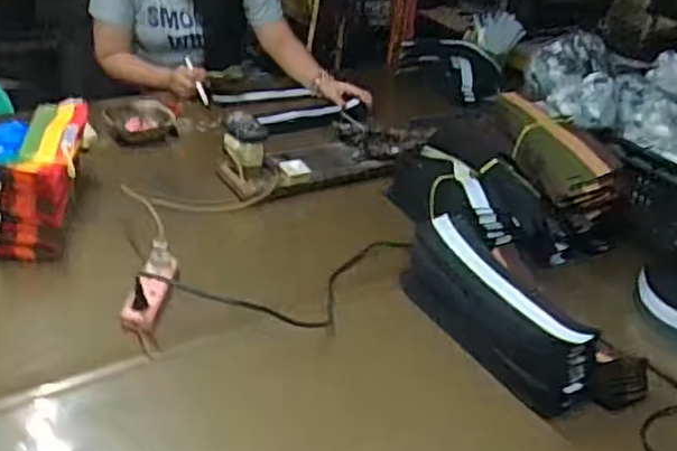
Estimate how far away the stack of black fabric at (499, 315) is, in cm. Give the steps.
Edge pixels: (413, 240), (587, 392)
Actual size ≈ 31.9 cm
Size in the image = sqrt((587 - 413)^2 + (392 - 240)^2) = 231 px
Focal length ≈ 720 px
Distance = focal length * actual size / size in the image = 720 * 31.9 / 231 = 99.4 cm
